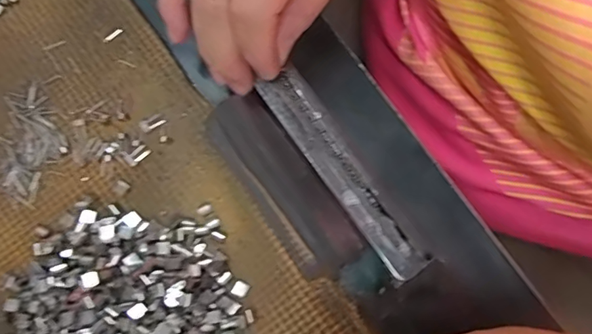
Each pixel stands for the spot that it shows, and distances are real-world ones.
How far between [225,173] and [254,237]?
0.037 m

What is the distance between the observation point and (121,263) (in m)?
0.251

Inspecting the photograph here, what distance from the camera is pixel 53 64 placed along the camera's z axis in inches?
10.90

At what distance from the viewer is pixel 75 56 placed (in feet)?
0.911

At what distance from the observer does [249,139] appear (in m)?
0.256

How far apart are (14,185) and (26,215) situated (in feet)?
0.059

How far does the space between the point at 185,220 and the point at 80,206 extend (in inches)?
2.24

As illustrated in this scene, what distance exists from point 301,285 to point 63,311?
4.65 inches

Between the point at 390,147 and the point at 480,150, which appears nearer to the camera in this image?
the point at 390,147

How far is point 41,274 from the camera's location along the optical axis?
0.253 metres

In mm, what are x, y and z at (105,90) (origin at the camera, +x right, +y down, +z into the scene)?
(-106, -43, 273)

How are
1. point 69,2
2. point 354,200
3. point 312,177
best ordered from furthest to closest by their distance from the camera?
point 69,2 → point 312,177 → point 354,200

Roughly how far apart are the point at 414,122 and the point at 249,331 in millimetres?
200

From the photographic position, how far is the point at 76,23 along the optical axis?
28.1 centimetres

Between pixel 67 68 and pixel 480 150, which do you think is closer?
pixel 67 68

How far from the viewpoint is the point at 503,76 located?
247mm

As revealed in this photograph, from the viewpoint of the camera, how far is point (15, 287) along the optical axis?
0.827ft

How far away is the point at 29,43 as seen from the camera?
0.917ft

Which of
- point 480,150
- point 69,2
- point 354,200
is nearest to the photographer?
point 354,200

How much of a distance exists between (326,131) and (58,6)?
0.176 meters

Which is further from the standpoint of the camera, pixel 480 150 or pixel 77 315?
pixel 480 150

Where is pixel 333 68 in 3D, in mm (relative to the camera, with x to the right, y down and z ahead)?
(21, -55, 275)

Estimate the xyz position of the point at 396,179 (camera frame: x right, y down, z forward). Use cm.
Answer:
(5.3, 0.6, 25.7)
